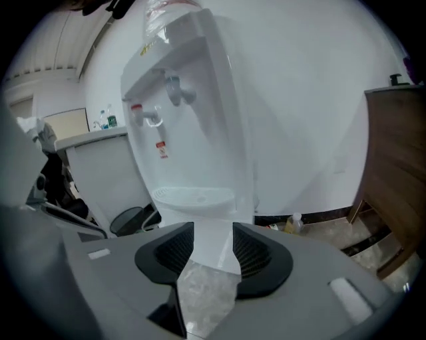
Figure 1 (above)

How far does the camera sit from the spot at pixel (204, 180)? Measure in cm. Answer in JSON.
{"answer_cm": 20.8}
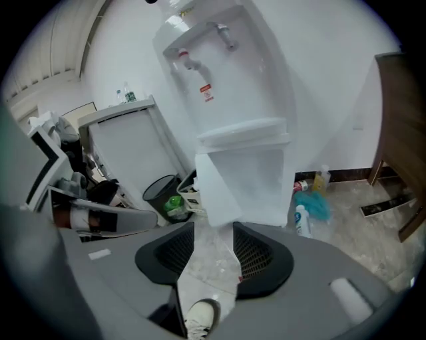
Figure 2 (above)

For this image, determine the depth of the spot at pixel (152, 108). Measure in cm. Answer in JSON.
{"answer_cm": 55.0}
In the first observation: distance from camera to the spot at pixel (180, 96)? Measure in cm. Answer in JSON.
{"answer_cm": 14.1}
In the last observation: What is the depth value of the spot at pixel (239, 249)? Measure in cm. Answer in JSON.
{"answer_cm": 8.7}
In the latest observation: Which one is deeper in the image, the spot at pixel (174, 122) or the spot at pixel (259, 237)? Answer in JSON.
{"answer": "spot at pixel (174, 122)"}
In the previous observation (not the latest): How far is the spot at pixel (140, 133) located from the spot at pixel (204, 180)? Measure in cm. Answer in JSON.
{"answer_cm": 20.9}
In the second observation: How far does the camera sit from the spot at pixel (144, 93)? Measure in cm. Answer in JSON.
{"answer_cm": 49.4}
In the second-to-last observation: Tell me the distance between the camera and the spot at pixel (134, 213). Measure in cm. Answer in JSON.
{"answer_cm": 54.9}
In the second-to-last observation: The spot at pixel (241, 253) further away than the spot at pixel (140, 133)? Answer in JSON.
{"answer": false}
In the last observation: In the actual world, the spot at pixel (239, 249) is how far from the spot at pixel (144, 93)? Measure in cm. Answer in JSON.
{"answer_cm": 87.3}
